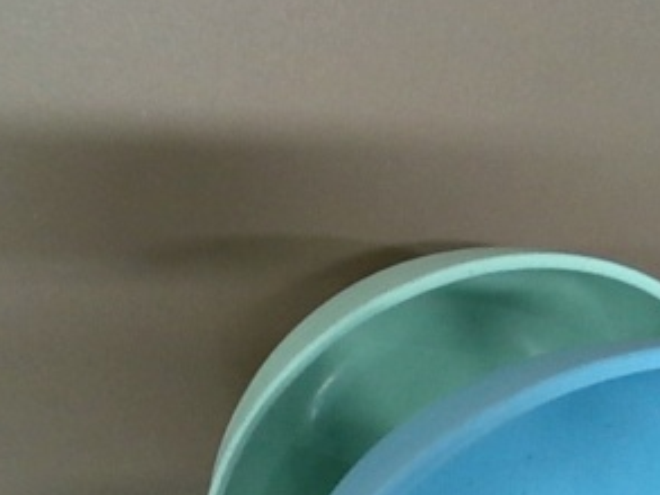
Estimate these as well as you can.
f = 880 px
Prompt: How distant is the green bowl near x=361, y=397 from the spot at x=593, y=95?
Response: I get 3.9 inches.

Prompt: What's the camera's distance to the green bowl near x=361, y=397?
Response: Approximately 8.7 inches.

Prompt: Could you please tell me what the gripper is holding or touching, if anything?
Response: Nothing that can be seen

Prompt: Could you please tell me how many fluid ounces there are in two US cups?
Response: There are 16 US fluid ounces in two US cups.

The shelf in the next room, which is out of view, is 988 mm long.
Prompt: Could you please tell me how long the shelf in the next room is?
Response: The shelf in the next room is 988 mm long.

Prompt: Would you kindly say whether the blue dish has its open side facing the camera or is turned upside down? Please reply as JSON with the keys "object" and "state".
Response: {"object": "blue dish", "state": "open side facing the camera"}

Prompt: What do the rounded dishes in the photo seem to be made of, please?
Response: Probably plastic

